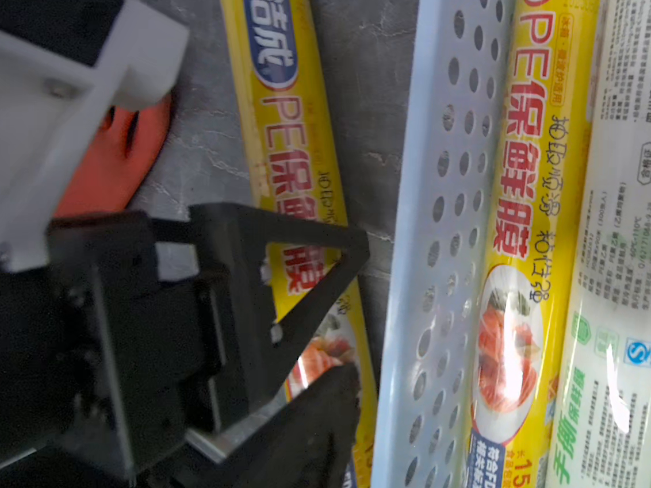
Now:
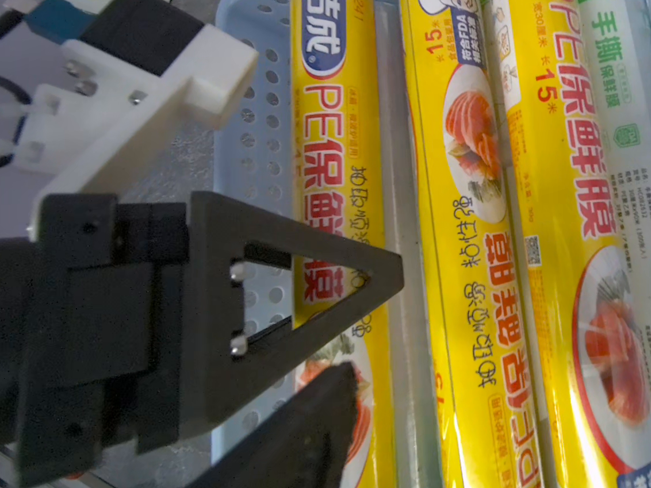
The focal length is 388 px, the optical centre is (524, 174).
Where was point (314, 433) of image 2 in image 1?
on the gripper
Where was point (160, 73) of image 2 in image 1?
moved
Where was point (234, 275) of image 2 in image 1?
moved
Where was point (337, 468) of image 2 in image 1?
on the gripper
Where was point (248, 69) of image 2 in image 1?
moved
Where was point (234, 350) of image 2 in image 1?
moved
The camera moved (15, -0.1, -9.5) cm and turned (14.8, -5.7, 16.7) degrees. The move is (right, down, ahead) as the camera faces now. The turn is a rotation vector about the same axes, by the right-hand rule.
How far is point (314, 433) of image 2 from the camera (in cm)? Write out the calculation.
In image 1: it moves with the camera, so can't triangulate
Depth ≈ 8.0 cm
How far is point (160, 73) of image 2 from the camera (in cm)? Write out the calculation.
In image 1: it moved, so can't triangulate
Depth ≈ 13.0 cm
